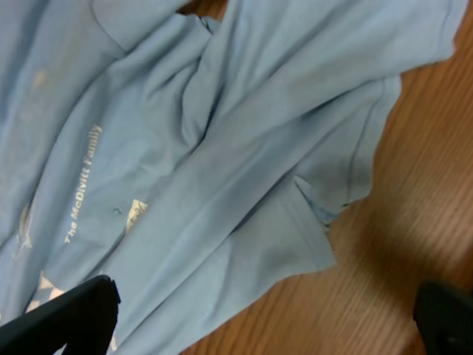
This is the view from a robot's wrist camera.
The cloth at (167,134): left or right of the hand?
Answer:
It's left for the cloth at (167,134).
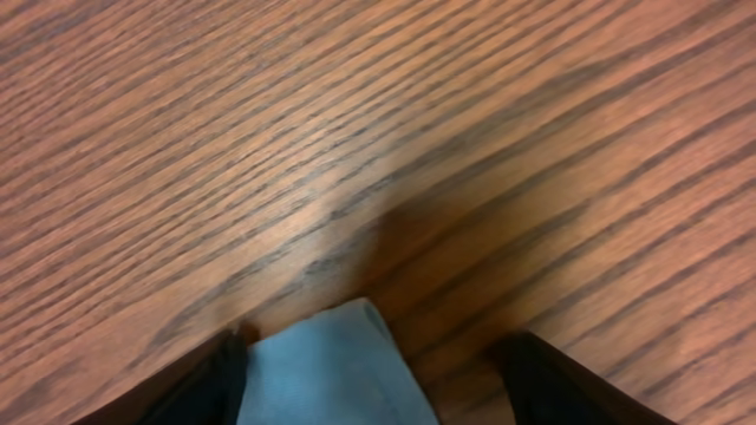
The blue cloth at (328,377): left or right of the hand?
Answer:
It's left for the blue cloth at (328,377).
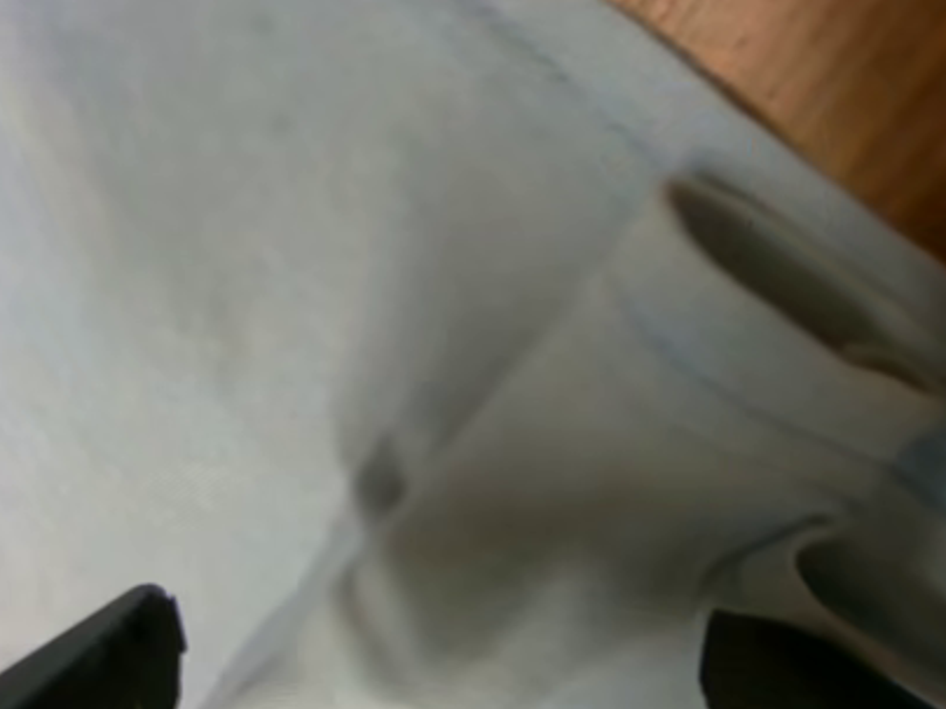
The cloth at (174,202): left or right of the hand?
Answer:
It's left for the cloth at (174,202).
